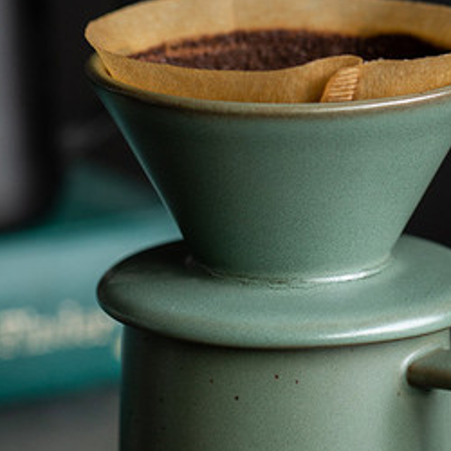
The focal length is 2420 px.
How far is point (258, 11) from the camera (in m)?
0.740
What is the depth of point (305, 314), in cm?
66.9
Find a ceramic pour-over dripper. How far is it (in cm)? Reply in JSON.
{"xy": [291, 174], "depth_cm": 65.9}
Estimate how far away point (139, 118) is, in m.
0.666
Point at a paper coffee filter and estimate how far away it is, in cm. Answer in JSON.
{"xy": [289, 15], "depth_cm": 74.1}
